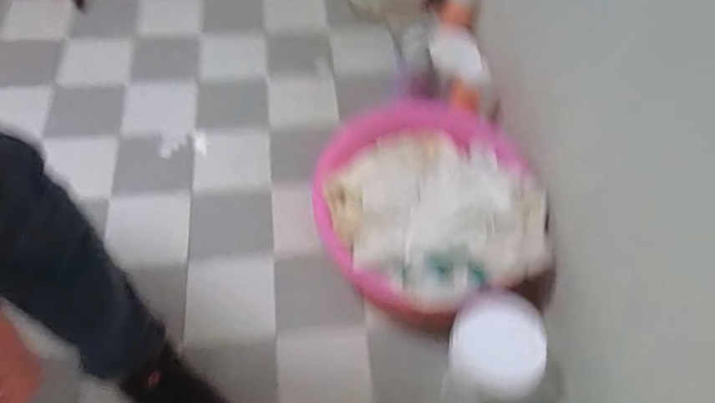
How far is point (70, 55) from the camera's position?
132.8 centimetres

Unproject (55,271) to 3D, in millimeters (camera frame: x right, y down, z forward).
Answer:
(-360, 83, 673)

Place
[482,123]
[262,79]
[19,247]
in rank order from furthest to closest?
[262,79] > [482,123] > [19,247]

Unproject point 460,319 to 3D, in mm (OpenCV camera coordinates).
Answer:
(156, 179, 855)

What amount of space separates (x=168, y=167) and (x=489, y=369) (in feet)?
2.405

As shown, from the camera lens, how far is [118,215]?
3.524 ft

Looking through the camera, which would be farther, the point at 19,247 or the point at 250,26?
the point at 250,26

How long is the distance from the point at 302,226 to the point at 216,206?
0.178m

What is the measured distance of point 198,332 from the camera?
96.8 centimetres

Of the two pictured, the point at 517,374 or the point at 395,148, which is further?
the point at 395,148

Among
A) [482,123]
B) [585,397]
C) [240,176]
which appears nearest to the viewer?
[585,397]

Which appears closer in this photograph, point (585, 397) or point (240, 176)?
point (585, 397)

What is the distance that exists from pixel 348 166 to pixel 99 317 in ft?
1.502

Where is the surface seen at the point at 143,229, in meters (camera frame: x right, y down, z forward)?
(-0.401, 0.052, 1.058)

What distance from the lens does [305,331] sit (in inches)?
38.10

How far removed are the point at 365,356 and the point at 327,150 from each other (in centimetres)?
40.9

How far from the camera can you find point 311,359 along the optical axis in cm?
94.7

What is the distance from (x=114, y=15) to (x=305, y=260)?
84.6 cm

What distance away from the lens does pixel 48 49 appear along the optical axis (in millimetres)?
1330

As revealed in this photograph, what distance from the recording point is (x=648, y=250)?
76.9 cm

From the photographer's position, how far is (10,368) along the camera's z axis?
450 mm

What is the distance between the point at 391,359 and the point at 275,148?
19.29 inches

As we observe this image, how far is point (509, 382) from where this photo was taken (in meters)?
0.846
